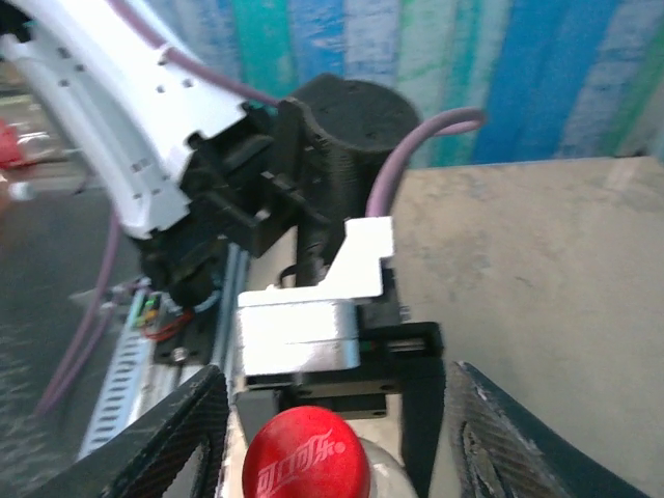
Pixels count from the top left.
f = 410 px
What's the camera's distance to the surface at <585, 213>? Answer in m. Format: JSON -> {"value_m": 0.625}
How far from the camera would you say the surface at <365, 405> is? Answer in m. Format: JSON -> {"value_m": 0.215}
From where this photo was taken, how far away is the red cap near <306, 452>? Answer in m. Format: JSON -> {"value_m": 0.091}
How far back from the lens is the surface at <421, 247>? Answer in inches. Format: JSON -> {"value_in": 23.2}
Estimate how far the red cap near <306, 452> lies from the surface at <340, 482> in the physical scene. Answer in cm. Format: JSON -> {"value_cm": 1.0}
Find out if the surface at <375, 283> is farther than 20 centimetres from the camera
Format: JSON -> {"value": false}
